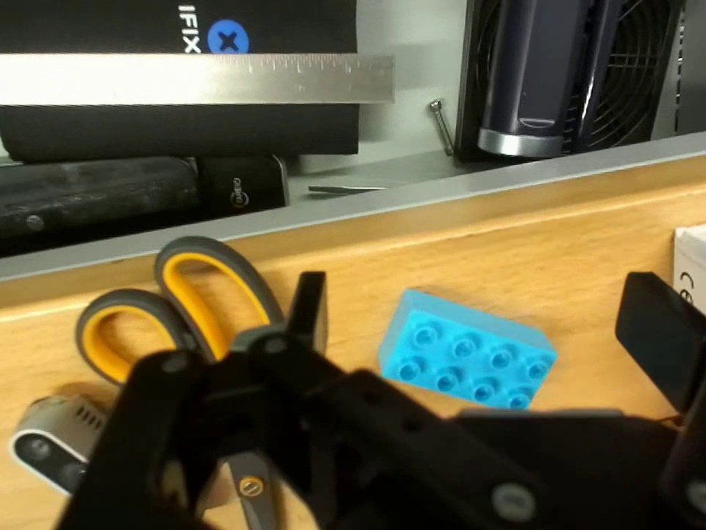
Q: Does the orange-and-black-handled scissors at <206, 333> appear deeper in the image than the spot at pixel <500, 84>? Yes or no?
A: no
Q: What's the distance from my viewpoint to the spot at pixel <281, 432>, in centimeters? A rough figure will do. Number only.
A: 11
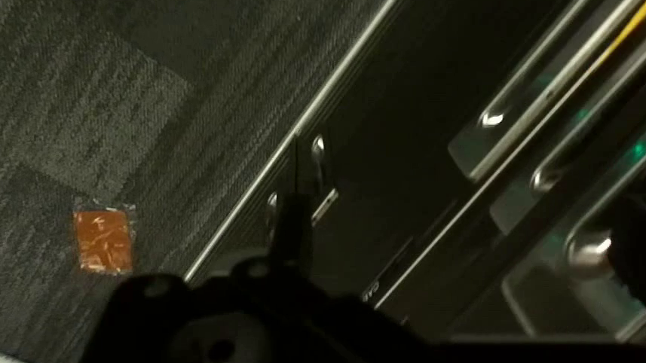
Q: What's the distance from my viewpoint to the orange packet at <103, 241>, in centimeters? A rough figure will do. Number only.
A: 113
